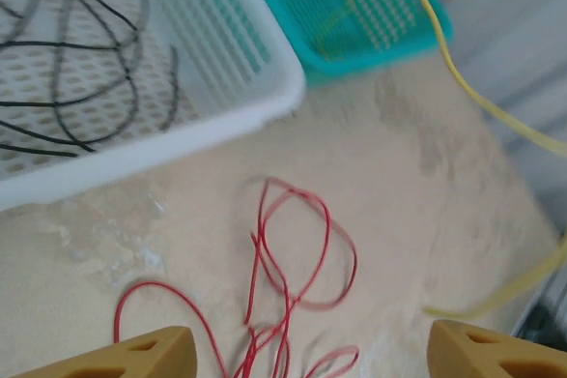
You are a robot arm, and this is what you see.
Q1. Within 4 cm, is the end effector aimed at the white basket at column 241, row 77?
[a] No
[b] Yes
A1. a

Q2. How far ahead of the fingertips is the white basket at column 241, row 77, measured along the gripper's pointing direction?
[a] 19 cm
[b] 13 cm
[c] 27 cm
[d] 38 cm
A2. c

